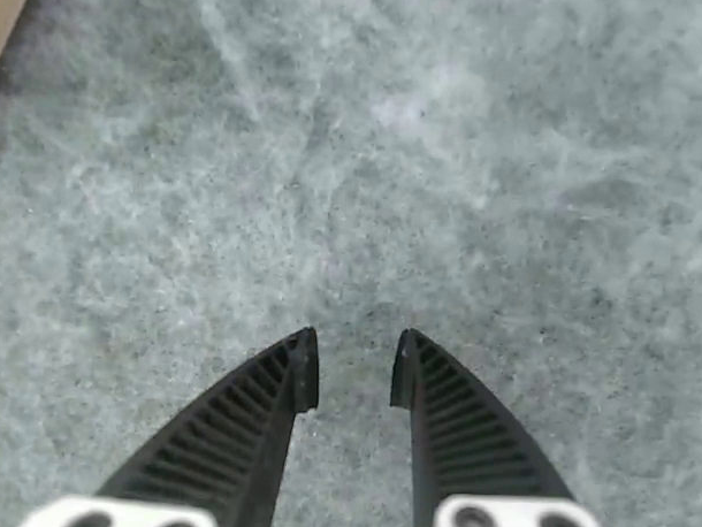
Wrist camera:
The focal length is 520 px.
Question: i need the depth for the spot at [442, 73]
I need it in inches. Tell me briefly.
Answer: 5.4 in from the camera.

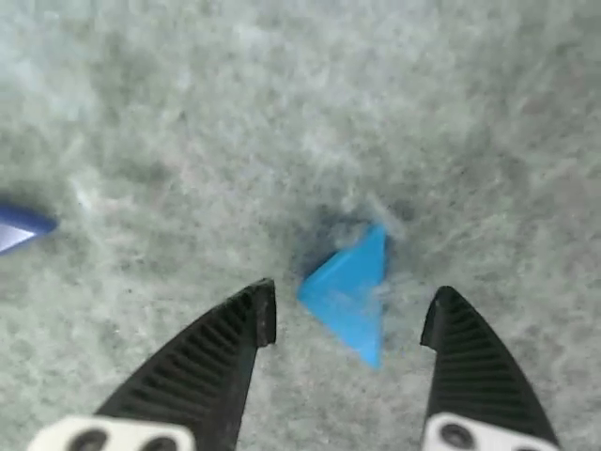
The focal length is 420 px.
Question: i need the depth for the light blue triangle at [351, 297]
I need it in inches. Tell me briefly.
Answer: 4.9 in from the camera.

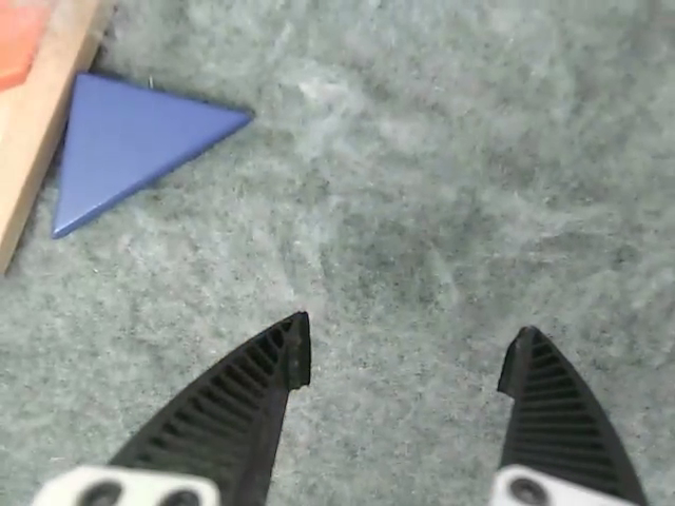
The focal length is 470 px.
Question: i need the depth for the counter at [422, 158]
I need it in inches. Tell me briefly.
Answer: 5.7 in from the camera.

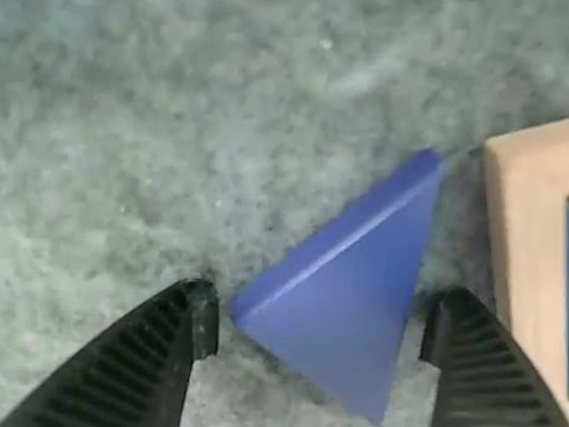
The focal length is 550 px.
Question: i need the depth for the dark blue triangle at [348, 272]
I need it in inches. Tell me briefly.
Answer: 4.4 in from the camera.

